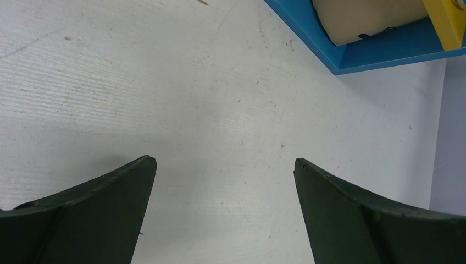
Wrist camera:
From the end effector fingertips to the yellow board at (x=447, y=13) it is 23.9 cm.
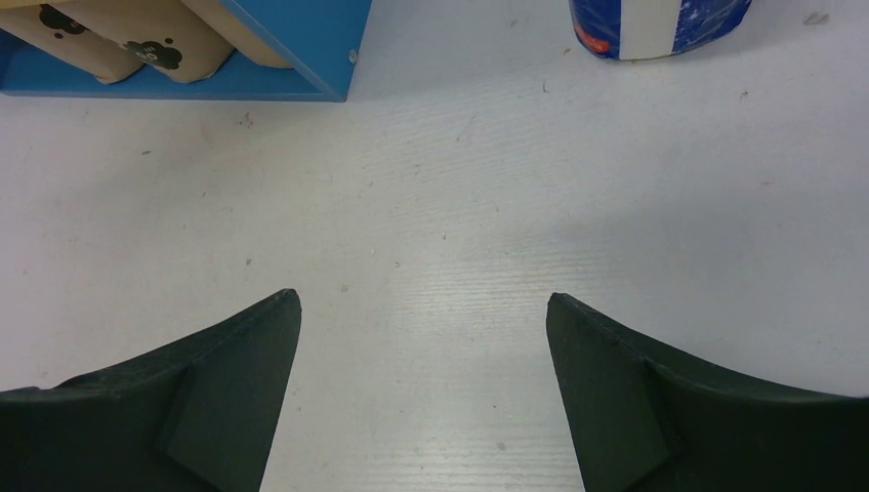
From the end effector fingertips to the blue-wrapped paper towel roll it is 20.1 cm.
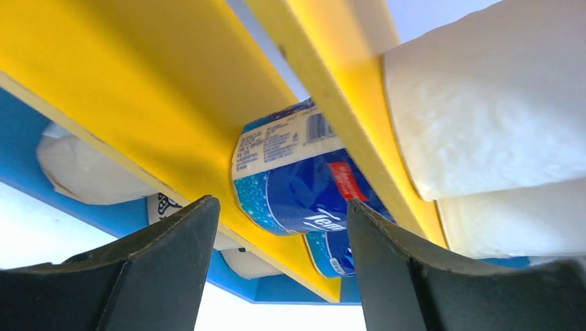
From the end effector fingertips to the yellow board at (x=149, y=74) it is 13.0 cm.
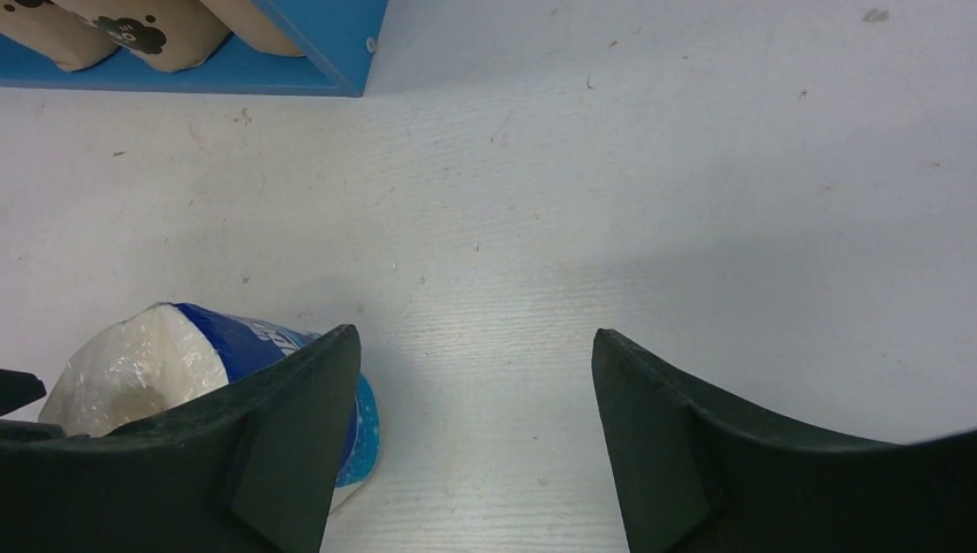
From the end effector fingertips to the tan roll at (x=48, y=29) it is 44.5 cm.
